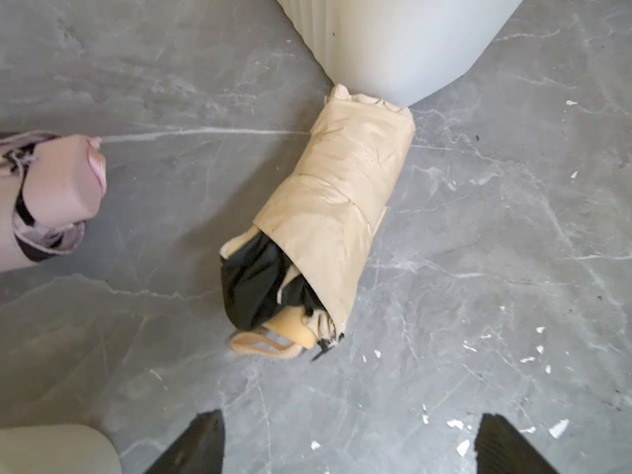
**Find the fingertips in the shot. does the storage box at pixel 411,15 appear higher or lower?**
Higher

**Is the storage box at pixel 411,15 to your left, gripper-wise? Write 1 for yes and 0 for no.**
0

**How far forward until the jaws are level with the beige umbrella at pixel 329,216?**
Roughly 112 mm

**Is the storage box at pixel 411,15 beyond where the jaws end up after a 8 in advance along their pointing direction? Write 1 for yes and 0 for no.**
0

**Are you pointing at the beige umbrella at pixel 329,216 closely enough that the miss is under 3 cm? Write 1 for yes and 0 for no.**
1

